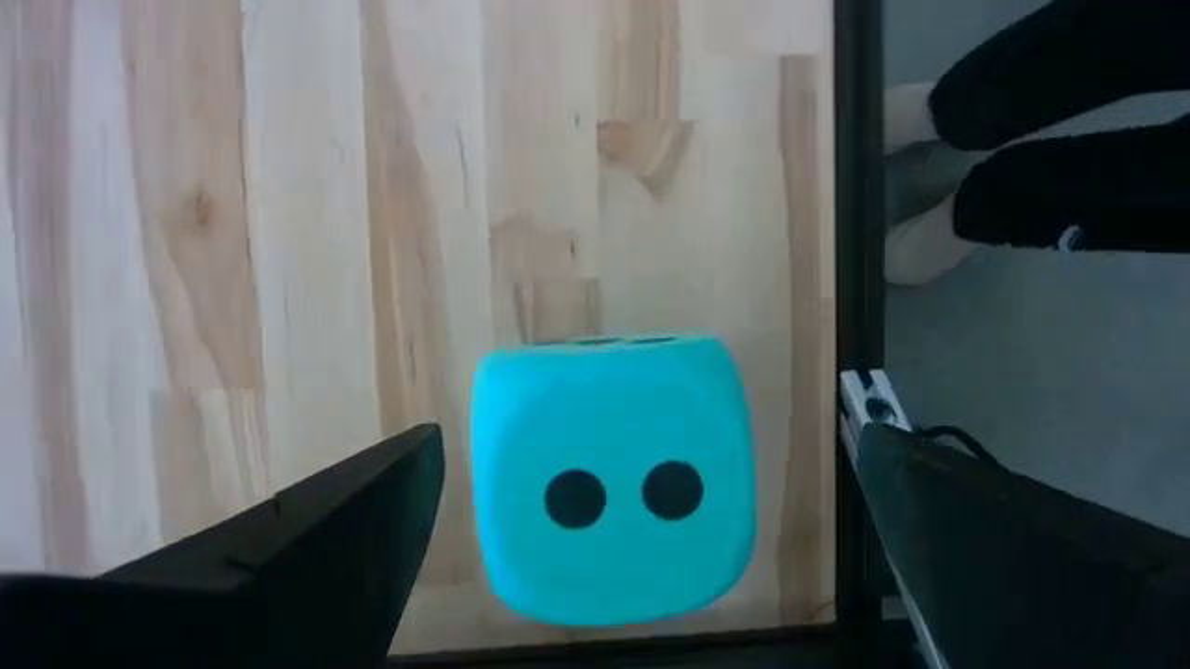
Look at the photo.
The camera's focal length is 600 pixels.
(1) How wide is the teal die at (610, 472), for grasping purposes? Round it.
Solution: To fit around the teal die at (610, 472), the fingers should spread 8 cm.
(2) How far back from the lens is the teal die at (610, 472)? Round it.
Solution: In camera coordinates, the teal die at (610, 472) has a depth of 16 cm.
